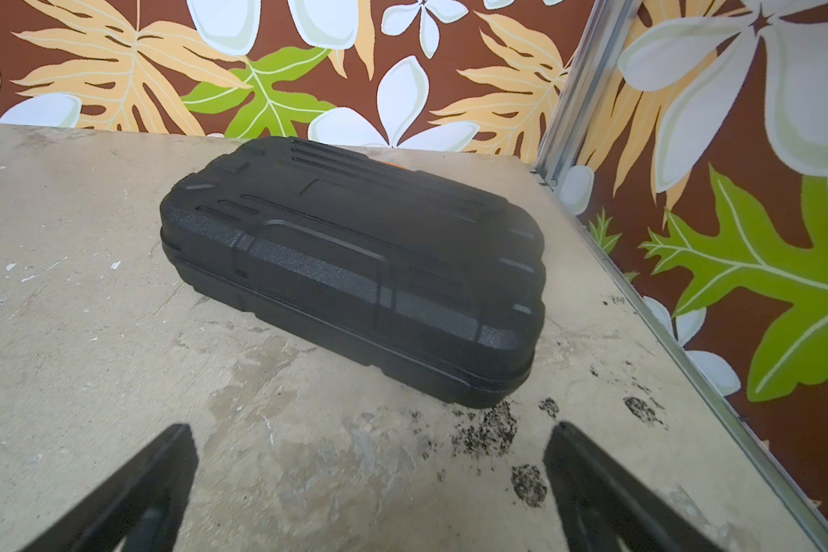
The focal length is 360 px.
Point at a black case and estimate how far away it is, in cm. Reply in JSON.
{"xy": [387, 260], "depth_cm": 20.3}
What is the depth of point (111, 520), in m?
0.066
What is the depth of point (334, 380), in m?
0.222
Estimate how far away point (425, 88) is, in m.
0.456
